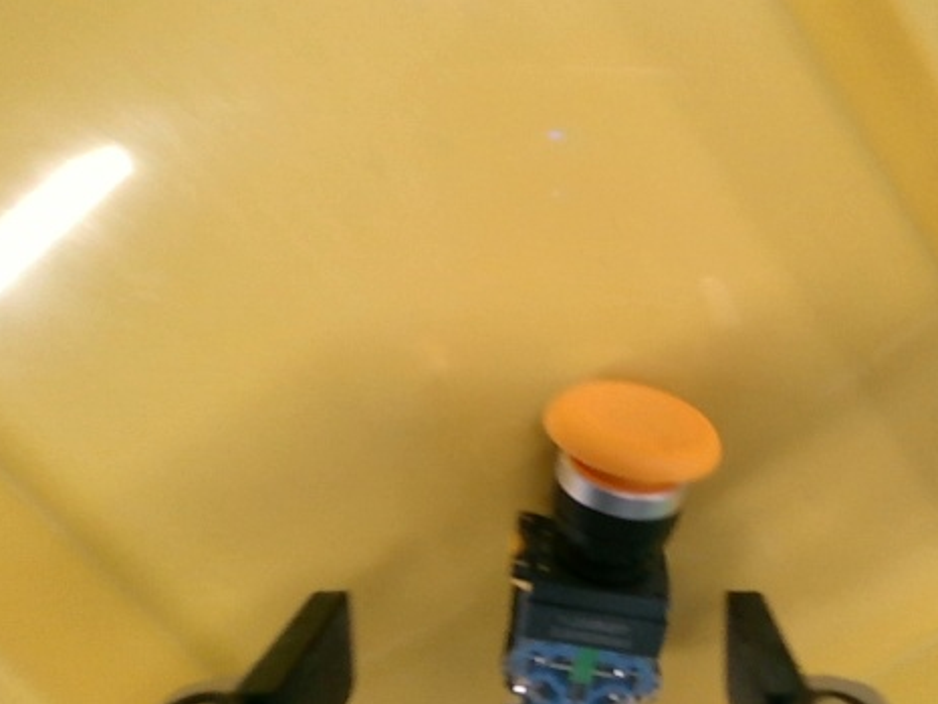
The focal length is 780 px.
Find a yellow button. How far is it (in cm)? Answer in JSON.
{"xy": [636, 438], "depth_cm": 16.1}
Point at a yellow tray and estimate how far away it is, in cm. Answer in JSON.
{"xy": [475, 142], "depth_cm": 17.2}
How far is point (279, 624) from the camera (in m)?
0.208
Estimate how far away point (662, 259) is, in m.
0.180
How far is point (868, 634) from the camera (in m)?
0.210
